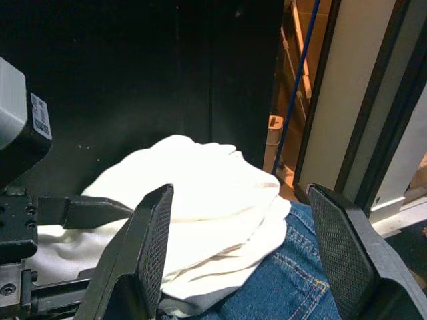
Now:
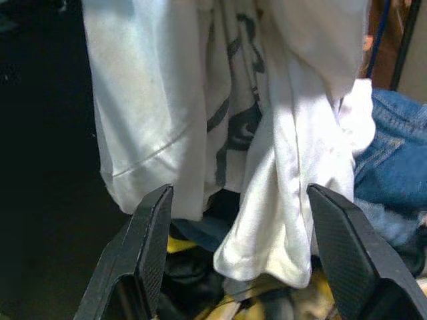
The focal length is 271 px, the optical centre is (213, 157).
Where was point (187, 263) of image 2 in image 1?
out of view
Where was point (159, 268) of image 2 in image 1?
on the gripper
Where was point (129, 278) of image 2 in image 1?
on the gripper
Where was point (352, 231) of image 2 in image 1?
on the gripper
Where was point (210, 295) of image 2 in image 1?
out of view
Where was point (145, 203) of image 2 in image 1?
on the gripper
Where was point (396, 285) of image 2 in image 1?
on the gripper
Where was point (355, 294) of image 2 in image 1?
on the gripper
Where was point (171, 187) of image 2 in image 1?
on the gripper
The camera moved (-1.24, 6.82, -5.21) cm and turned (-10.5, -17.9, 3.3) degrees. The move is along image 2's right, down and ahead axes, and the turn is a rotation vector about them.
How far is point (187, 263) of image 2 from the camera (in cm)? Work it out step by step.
In image 1: out of view, so can't triangulate
Depth ~ 28.6 cm
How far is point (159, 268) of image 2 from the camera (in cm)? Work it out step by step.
In image 1: it moves with the camera, so can't triangulate
Depth ~ 8.6 cm
